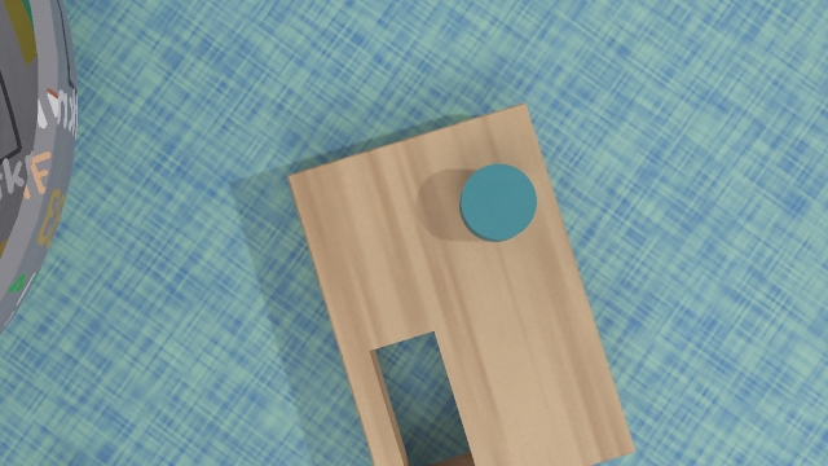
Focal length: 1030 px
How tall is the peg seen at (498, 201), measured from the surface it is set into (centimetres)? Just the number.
1.5

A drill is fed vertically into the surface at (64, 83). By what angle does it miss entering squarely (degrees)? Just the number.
88

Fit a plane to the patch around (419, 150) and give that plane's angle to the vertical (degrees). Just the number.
90

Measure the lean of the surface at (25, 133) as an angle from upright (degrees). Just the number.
48

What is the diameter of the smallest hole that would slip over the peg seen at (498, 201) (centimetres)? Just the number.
2.0

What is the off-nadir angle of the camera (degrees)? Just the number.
3

